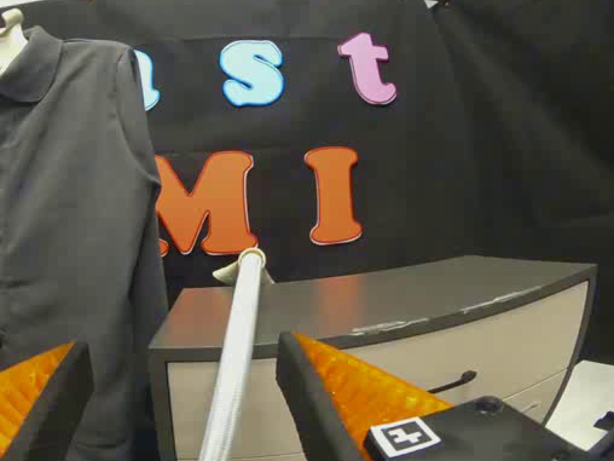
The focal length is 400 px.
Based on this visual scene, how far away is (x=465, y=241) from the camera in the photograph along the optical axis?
52.48 inches

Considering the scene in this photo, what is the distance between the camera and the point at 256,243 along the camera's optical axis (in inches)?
44.52

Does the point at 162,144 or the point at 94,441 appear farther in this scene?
the point at 162,144

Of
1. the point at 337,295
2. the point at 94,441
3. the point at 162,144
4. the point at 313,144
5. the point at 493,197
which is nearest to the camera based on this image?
the point at 94,441

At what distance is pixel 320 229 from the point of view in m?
1.186

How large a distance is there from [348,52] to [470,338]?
1.131 m

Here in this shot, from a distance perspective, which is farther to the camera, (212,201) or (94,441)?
(212,201)

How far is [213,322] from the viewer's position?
44.2cm

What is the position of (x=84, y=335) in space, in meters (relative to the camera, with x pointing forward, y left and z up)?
(0.362, 0.227, -0.138)

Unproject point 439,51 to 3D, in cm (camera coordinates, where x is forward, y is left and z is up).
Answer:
(132.2, -55.9, 73.5)

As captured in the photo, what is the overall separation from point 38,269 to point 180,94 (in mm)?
864

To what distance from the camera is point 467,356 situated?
418 mm

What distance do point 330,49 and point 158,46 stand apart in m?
0.566

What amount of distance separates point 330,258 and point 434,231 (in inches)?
15.10

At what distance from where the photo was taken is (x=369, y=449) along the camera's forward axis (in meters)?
0.081

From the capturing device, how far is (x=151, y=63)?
103.1 cm

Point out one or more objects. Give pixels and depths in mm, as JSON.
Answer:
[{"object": "steamer hose", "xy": [222, 411], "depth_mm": 284}, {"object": "cabinet", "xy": [368, 315], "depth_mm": 455}, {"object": "shirt", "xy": [5, 242], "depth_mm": 354}]

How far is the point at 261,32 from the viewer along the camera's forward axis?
1134mm
